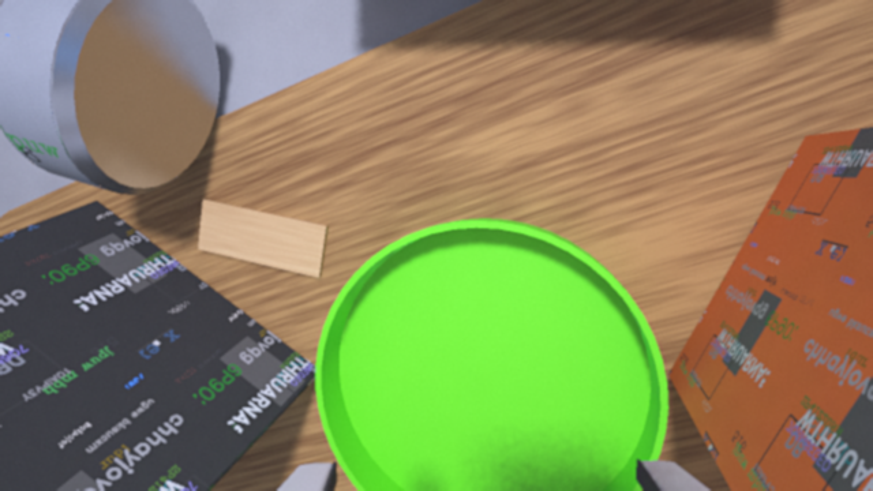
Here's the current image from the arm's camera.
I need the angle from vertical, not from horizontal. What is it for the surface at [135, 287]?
21 degrees

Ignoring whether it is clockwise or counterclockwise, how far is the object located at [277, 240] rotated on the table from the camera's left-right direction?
10 degrees

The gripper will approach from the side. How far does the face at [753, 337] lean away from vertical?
0 degrees

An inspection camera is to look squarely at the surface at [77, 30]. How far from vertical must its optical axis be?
49 degrees

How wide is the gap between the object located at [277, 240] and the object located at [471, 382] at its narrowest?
17 mm

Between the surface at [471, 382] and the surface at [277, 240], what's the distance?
110 mm

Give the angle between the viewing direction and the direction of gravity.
15 degrees

